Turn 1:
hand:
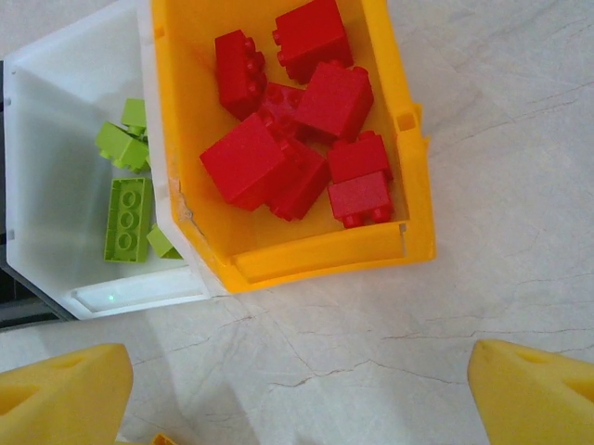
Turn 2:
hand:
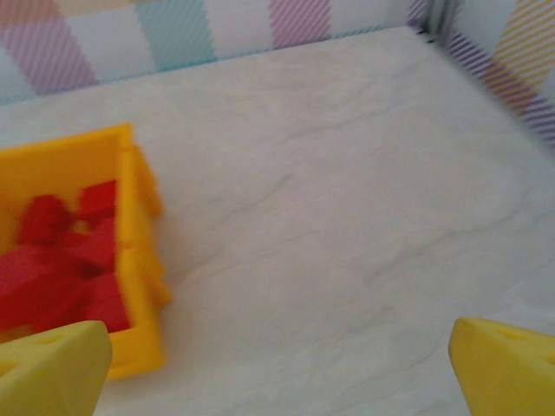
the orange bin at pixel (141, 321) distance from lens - 193 millimeters.
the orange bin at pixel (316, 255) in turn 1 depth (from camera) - 194 millimeters.
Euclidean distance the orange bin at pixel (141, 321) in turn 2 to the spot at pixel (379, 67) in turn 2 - 405 millimeters.
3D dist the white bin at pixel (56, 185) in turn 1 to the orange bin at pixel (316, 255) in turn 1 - 188 millimeters.
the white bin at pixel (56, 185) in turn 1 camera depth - 249 millimeters.
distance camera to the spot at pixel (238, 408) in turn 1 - 243 millimeters.
